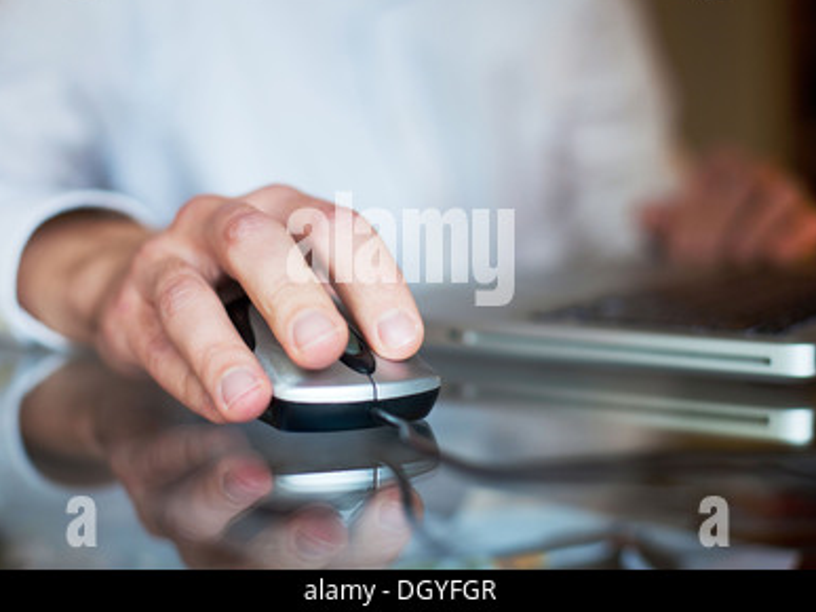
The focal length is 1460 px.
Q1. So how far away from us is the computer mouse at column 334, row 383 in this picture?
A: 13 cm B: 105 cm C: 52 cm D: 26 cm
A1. C

